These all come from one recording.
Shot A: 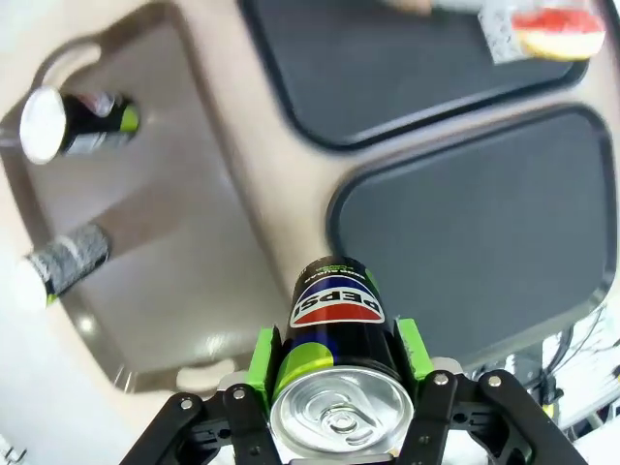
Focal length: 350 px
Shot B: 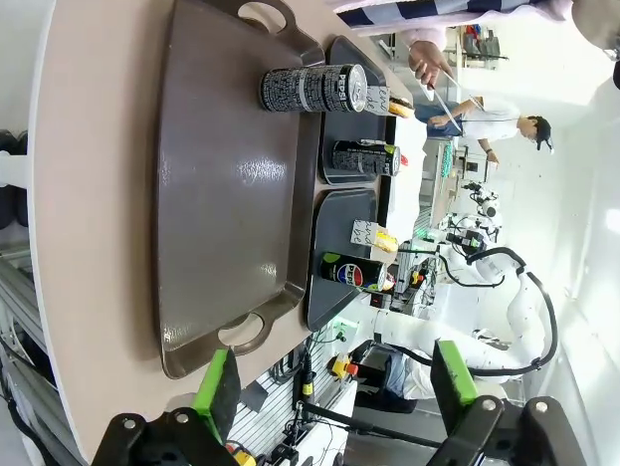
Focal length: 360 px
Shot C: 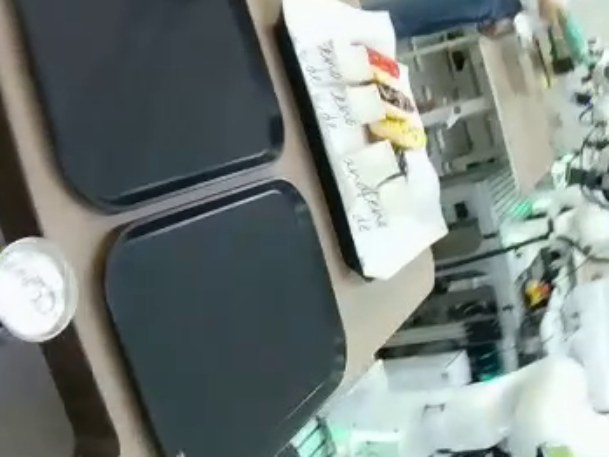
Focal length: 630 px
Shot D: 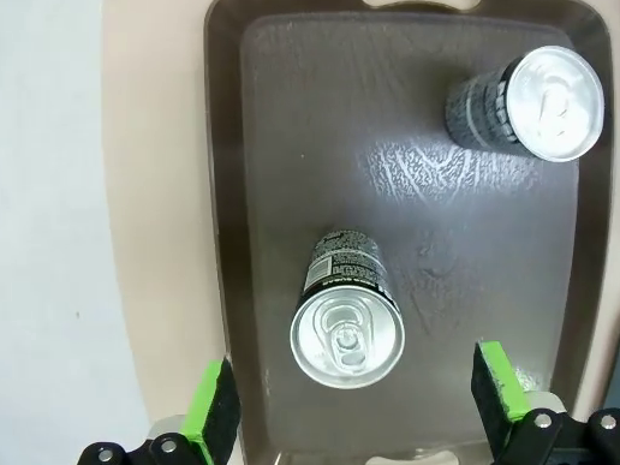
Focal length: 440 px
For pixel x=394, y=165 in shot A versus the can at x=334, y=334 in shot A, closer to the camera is the can at x=334, y=334 in shot A.
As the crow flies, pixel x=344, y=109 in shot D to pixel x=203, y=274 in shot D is 147 mm.
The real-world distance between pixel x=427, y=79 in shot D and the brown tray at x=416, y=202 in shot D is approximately 85 mm.
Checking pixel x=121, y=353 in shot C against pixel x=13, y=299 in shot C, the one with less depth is pixel x=13, y=299 in shot C.
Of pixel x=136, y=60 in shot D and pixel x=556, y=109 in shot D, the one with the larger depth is pixel x=136, y=60 in shot D.
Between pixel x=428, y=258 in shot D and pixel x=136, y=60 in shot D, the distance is 246 mm.
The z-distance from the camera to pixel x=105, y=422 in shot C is 429 mm.
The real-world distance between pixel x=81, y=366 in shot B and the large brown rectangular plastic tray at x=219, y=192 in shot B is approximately 238 mm.
